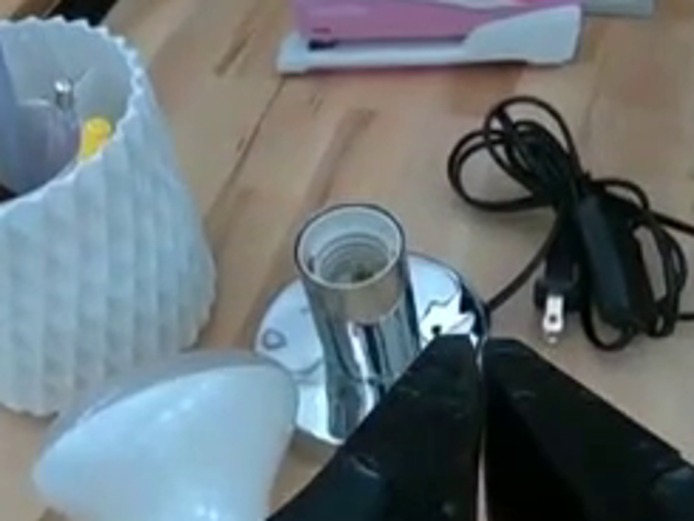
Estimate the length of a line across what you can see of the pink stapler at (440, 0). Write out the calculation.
Real size ≈ 15.2 cm
Opposite edges: (293, 0), (579, 0)
Size in the image = 579 - 293 = 286 px
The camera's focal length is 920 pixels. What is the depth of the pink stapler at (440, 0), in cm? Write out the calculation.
Depth = focal length · real size / size in the image = 920 · 15.2 / 286 = 48.9 cm
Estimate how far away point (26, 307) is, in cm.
32.9
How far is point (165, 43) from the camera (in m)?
0.563
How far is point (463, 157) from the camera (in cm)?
45.9
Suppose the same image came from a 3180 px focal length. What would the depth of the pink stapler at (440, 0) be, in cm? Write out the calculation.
Depth = focal length · real size / size in the image = 3180 · 15.2 / 286 = 169.0 cm
